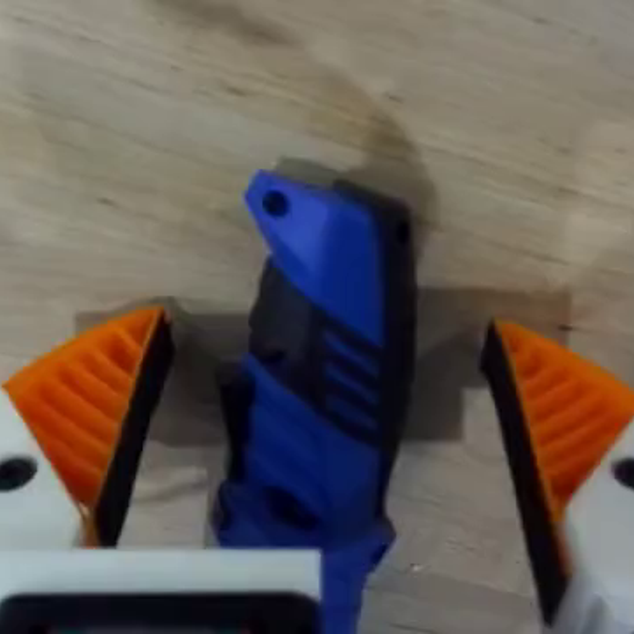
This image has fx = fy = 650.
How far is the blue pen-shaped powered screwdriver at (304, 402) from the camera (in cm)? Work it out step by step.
True size ≈ 5.0 cm
Edges: (231, 395), (406, 413)
Size in pixels = sqrt((406 - 231)^2 + (413 - 395)^2) = 176 px
Distance = focal length * true size / size in pixels = 650 * 5.0 / 176 = 18.5 cm
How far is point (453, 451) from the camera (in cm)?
22.0
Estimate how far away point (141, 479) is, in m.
0.22
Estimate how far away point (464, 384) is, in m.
0.21
